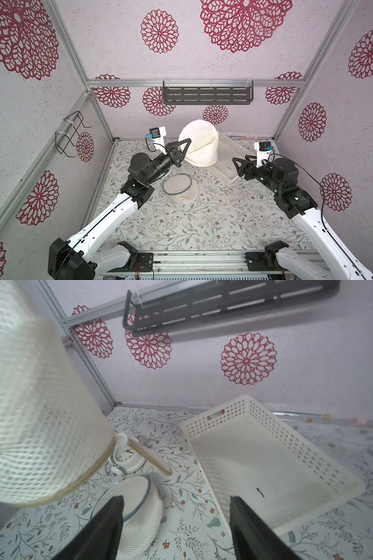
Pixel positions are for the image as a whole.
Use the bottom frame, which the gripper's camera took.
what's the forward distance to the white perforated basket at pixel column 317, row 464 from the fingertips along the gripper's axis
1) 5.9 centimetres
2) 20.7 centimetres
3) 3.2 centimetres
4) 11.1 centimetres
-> 2
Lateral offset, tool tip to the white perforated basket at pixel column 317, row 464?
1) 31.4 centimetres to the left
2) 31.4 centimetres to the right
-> 2
